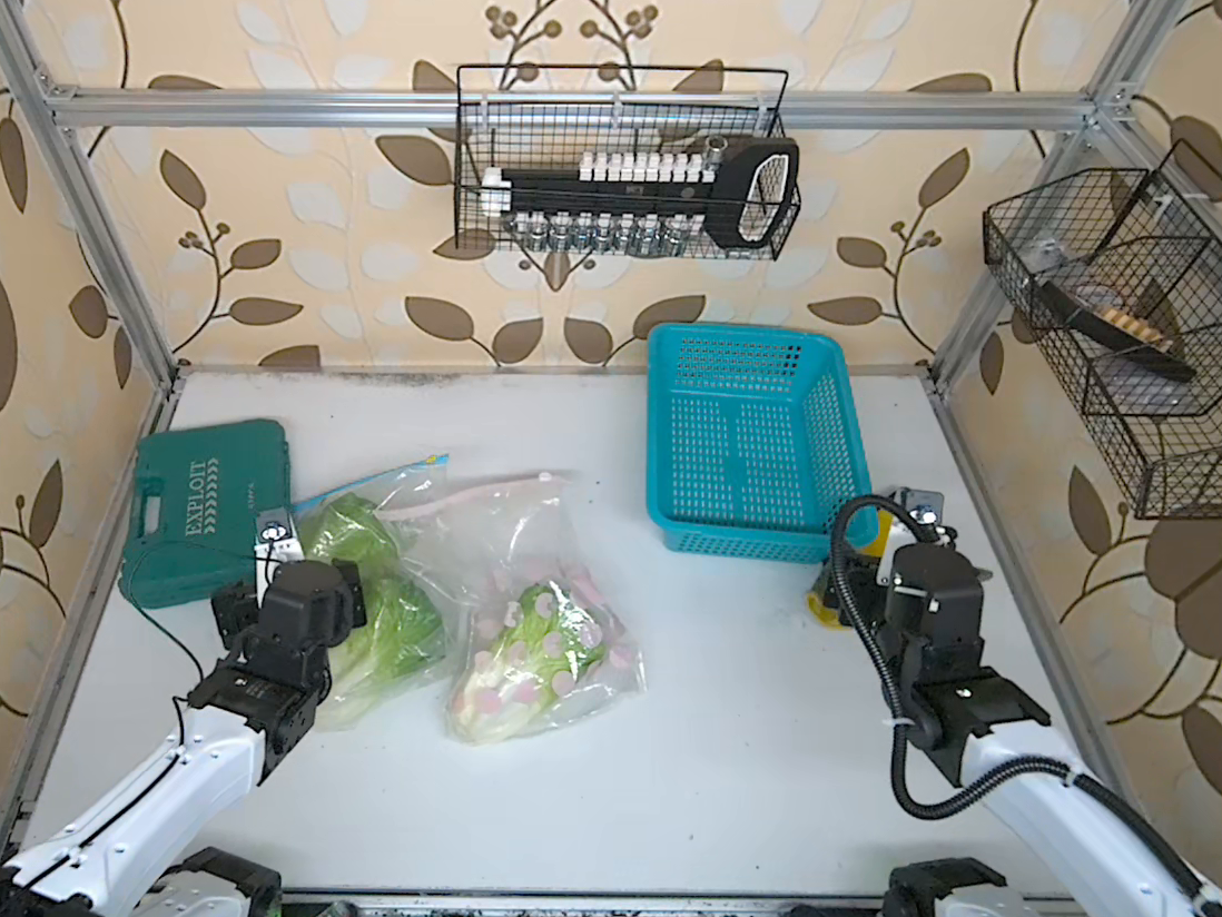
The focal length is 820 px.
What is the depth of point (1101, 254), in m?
0.900
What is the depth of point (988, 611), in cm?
98.5
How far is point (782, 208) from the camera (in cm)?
86.8
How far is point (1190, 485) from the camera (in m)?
0.648
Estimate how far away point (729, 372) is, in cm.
117.4
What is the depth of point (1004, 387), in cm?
115.9
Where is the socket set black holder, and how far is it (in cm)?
(741, 190), 84.9 cm
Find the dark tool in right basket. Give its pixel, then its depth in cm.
(1053, 299), 77.3 cm
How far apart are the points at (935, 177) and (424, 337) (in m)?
0.707
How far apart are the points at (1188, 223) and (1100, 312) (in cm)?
13.3
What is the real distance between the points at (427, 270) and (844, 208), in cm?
54.9
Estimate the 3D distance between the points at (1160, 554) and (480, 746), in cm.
76.1
